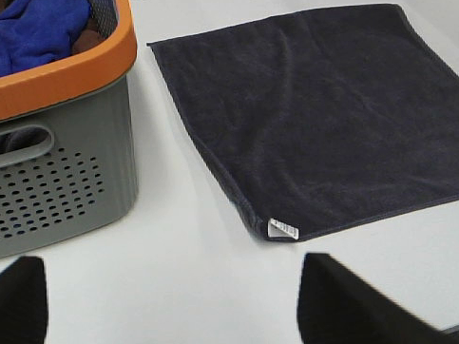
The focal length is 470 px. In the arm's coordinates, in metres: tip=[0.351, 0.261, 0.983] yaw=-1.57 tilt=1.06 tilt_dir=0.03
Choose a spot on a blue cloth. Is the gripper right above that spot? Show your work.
Blue cloth: at (34, 32)
Spot straight below the gripper: below the picture
Error right in the picture ~ -0.151 m
Error up in the picture ~ 0.378 m
Picture right, in the arm's axes = (cos(yaw), sin(yaw)) = (cos(-1.57), sin(-1.57)) = (0.001, -1.000)
Picture up, in the arm's axes = (-sin(yaw), cos(yaw)) = (1.000, 0.001)
Move = error right * picture right + error up * picture up = -0.151 * (0.001, -1.000) + 0.378 * (1.000, 0.001) = (0.378, 0.151) m
New position = tip + move = (0.351, 0.261) + (0.378, 0.151) = (0.729, 0.412) m
Length of the move = sqrt(0.378**2 + 0.151**2) = 0.407 m
Lined up (within 0.02 m)? 0.407 >= 0.02, so no
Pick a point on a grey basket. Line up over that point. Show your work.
Grey basket: at (17, 201)
Spot straight below the gripper: below the picture
Error right in the picture ~ -0.123 m
Error up in the picture ~ 0.157 m
Picture right, in the arm's axes = (cos(yaw), sin(yaw)) = (cos(-1.57), sin(-1.57)) = (0.001, -1.000)
Picture up, in the arm's axes = (-sin(yaw), cos(yaw)) = (1.000, 0.001)
Move = error right * picture right + error up * picture up = -0.123 * (0.001, -1.000) + 0.157 * (1.000, 0.001) = (0.157, 0.123) m
New position = tip + move = (0.351, 0.261) + (0.157, 0.123) = (0.508, 0.384) m
Length of the move = sqrt(0.157**2 + 0.123**2) = 0.199 m
Already lined up (within 0.02 m)? 0.199 >= 0.02, so no
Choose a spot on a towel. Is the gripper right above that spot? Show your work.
Towel: at (330, 124)
Spot straight below the gripper: below the picture
Error right in the picture ~ 0.167 m
Error up in the picture ~ 0.311 m
Picture right, in the arm's axes = (cos(yaw), sin(yaw)) = (cos(-1.57), sin(-1.57)) = (0.001, -1.000)
Picture up, in the arm's axes = (-sin(yaw), cos(yaw)) = (1.000, 0.001)
Move = error right * picture right + error up * picture up = 0.167 * (0.001, -1.000) + 0.311 * (1.000, 0.001) = (0.311, -0.167) m
New position = tip + move = (0.351, 0.261) + (0.311, -0.167) = (0.662, 0.094) m
Length of the move = sqrt(0.311**2 + (-0.167)**2) = 0.353 m
Lined up (within 0.02 m)? 0.353 >= 0.02, so no
